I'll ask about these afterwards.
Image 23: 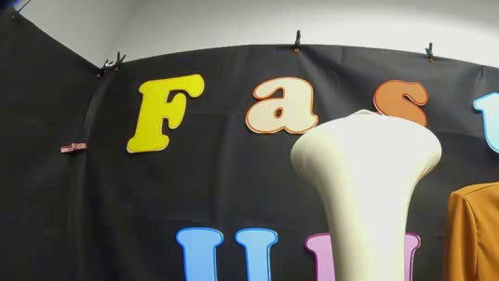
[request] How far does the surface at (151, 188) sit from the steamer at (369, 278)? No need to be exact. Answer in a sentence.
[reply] A straight line from the steamer at (369, 278) to the surface at (151, 188) would be 100 centimetres long.
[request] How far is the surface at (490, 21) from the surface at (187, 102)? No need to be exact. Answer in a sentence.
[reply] The estimated distance from the surface at (187, 102) to the surface at (490, 21) is 144 centimetres.
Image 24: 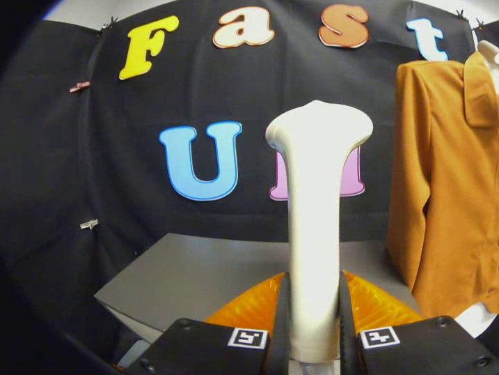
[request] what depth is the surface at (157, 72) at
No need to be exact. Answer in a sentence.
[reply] Along the camera's viewing axis, the surface at (157, 72) is 76 centimetres out.
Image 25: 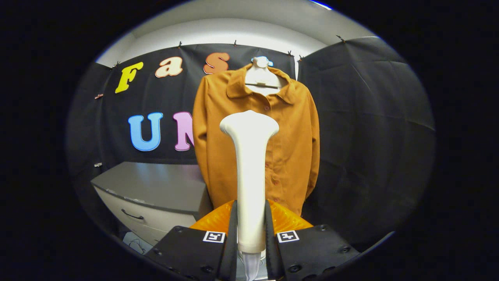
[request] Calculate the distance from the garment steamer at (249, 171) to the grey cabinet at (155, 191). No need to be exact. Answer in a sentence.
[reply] The distance separating the garment steamer at (249, 171) and the grey cabinet at (155, 191) is roughly 34 centimetres.
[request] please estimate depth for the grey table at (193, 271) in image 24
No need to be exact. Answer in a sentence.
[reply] The range from the camera to the grey table at (193, 271) in image 24 is 41 centimetres.
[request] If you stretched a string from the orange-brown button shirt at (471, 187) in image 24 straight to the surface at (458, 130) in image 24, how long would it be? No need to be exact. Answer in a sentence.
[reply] The vector from the orange-brown button shirt at (471, 187) in image 24 to the surface at (458, 130) in image 24 has a length of 11 centimetres.
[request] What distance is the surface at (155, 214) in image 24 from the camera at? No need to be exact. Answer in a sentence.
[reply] The camera sees the surface at (155, 214) in image 24 at a depth of 93 centimetres.
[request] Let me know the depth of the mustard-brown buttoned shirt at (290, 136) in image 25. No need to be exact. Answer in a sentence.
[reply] As far as I can tell, the mustard-brown buttoned shirt at (290, 136) in image 25 is 43 centimetres from the camera.
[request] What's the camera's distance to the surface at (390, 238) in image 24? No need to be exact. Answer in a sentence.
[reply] The image puts the surface at (390, 238) in image 24 at a depth of 35 centimetres.
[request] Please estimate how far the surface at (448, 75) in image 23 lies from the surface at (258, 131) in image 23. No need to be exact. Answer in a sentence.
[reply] The vector from the surface at (448, 75) in image 23 to the surface at (258, 131) in image 23 has a length of 76 centimetres.
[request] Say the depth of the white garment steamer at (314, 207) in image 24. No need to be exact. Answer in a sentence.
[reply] The depth of the white garment steamer at (314, 207) in image 24 is 13 centimetres.
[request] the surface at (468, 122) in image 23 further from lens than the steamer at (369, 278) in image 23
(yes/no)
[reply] yes
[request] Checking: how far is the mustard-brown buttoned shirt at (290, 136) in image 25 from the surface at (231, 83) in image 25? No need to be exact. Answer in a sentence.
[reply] Going straight from the mustard-brown buttoned shirt at (290, 136) in image 25 to the surface at (231, 83) in image 25 covers 28 centimetres.
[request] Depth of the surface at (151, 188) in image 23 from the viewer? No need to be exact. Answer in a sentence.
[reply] The depth of the surface at (151, 188) in image 23 is 102 centimetres.
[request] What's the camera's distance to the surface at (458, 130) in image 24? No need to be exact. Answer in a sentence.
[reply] As far as I can tell, the surface at (458, 130) in image 24 is 22 centimetres from the camera.
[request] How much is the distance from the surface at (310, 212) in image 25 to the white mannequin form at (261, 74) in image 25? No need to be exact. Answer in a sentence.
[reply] The direct distance between the surface at (310, 212) in image 25 and the white mannequin form at (261, 74) in image 25 works out to 115 centimetres.
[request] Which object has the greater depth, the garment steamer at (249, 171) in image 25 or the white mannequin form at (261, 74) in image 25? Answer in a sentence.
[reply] In terms of distance to the camera, between the garment steamer at (249, 171) in image 25 and the white mannequin form at (261, 74) in image 25 the larger belongs to the white mannequin form.
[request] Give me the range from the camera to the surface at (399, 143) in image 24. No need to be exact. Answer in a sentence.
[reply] Looking through the camera, the surface at (399, 143) in image 24 is about 28 centimetres away.
